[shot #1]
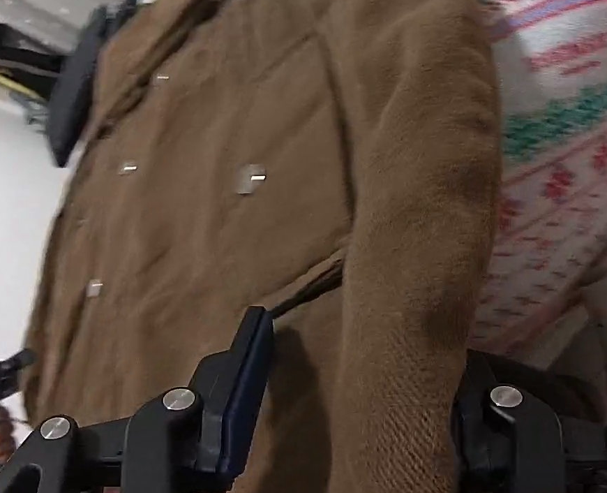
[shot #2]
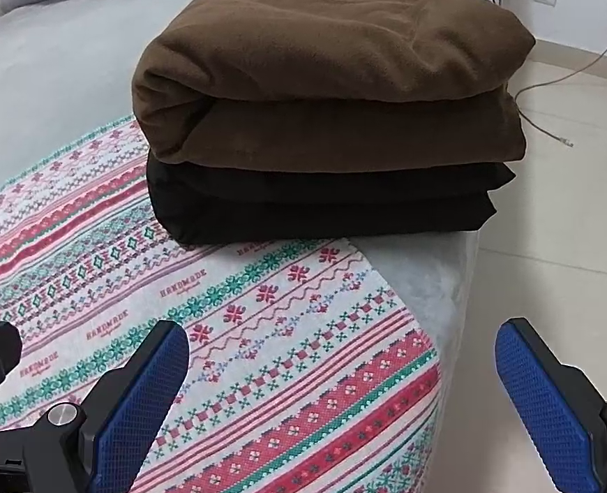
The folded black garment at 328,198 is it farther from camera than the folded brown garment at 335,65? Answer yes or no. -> yes
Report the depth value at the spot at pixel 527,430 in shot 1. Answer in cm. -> Roughly 6.5 cm from the viewpoint.
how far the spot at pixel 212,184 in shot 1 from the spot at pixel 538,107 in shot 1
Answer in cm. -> About 15.7 cm, straight-line.
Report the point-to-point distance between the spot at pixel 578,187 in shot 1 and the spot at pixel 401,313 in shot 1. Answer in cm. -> Approximately 10.3 cm.
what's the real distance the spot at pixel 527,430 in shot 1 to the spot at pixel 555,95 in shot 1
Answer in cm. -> Somewhere around 11.9 cm.
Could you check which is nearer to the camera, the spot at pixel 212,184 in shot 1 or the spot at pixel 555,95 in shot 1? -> Going with the spot at pixel 555,95 in shot 1.
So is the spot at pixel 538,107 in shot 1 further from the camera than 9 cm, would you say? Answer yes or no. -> yes
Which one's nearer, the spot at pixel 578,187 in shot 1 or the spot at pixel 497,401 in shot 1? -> The spot at pixel 497,401 in shot 1 is the nearer one.
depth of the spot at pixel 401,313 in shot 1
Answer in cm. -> Maybe 8.4 cm.
